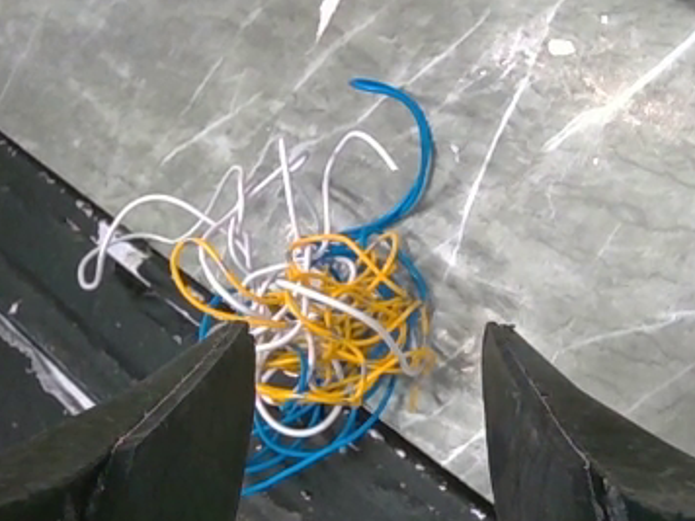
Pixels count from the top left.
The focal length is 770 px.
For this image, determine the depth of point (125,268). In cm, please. I'd estimate 31.3 centimetres.
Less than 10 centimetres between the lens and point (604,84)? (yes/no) no
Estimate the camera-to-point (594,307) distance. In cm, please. 22.5 centimetres from the camera.
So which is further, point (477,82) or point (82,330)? The farther one is point (82,330).
